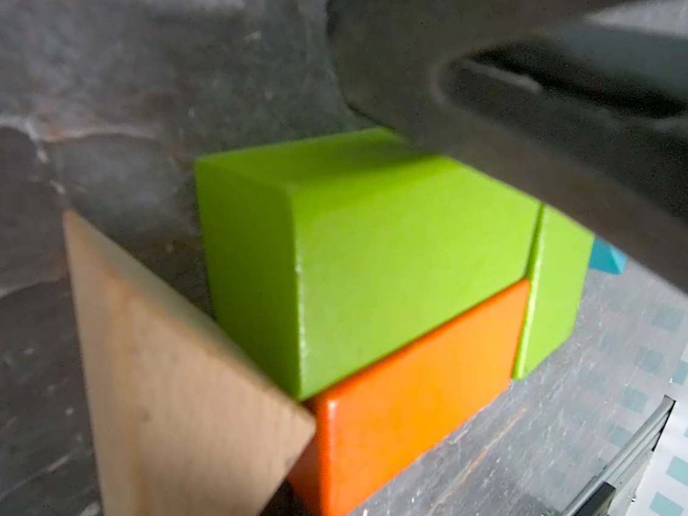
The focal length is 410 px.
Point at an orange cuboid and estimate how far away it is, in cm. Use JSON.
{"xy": [386, 413], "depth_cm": 7.3}
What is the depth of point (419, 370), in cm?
7.5
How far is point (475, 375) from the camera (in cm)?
8.7
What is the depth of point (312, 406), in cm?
6.6
